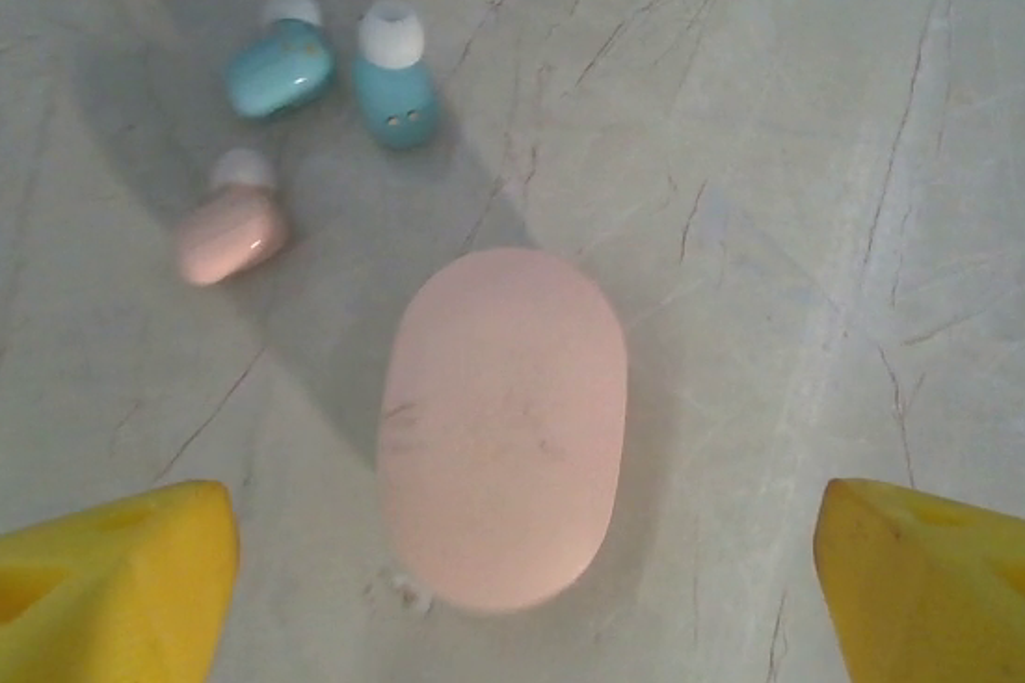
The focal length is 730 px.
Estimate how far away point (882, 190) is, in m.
0.154
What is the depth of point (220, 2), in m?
0.153
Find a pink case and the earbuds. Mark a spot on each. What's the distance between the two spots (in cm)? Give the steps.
Pink case: at (503, 430), depth ~ 11.8 cm
Earbuds: at (395, 77), depth ~ 13.6 cm
Offset in the image plane ~ 6.5 cm
Depth offset = 13.6 - 11.8 = 1.8 cm
Distance = sqrt(offset in the image plane**2 + depth offset**2) = sqrt(6.5**2 + 1.8**2) = 6.7 cm
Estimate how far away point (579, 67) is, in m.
0.155
